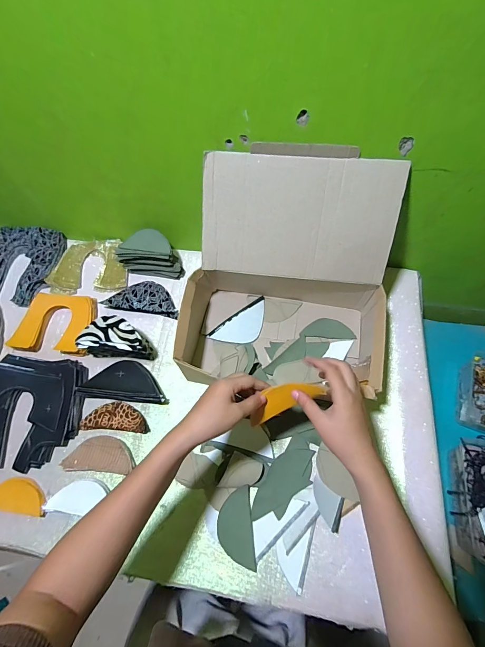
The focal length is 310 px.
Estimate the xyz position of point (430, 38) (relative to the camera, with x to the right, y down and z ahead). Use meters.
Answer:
(0.205, -0.310, 0.340)

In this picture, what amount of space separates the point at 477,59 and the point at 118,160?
1.704ft

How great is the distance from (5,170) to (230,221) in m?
0.449

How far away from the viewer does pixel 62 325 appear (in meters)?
0.658

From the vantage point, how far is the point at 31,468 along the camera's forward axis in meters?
0.532

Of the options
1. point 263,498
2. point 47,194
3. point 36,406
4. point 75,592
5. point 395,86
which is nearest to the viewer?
point 75,592

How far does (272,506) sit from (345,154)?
0.550 m

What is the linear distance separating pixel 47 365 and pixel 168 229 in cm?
36.1

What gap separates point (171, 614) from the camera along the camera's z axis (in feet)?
1.514

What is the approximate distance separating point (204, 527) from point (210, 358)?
278mm

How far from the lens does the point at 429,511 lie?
0.468 m

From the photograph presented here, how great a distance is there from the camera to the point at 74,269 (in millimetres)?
701

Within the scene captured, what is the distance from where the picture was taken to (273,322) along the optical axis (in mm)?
632

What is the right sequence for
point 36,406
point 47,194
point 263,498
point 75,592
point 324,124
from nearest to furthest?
point 75,592
point 324,124
point 263,498
point 36,406
point 47,194

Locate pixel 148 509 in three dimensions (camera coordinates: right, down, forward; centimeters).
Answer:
(-10.4, 20.6, 34.6)

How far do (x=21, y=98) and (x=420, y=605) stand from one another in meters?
0.802

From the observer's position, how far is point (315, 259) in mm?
535

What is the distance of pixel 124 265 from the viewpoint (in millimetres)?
687

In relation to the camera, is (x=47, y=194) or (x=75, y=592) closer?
(x=75, y=592)

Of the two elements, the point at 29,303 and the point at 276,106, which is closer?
the point at 276,106

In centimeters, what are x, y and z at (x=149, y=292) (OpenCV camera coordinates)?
(-19.4, -6.5, 65.4)

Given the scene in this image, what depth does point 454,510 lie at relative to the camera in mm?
560

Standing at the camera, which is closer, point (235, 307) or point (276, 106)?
point (276, 106)
